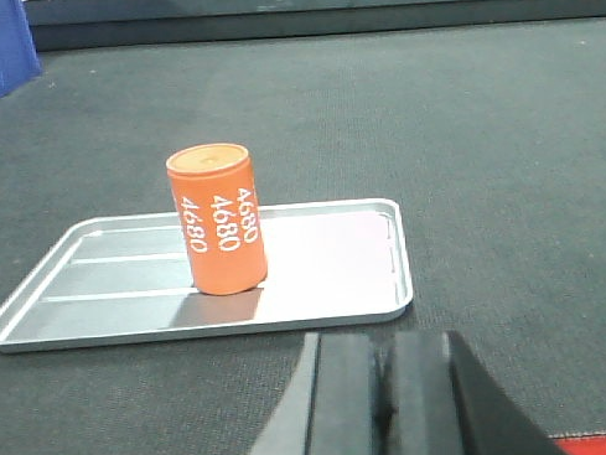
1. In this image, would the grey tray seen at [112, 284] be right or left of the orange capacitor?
left
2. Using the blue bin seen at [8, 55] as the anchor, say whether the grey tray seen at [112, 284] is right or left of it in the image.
right
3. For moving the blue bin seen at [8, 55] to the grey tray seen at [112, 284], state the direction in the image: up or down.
down
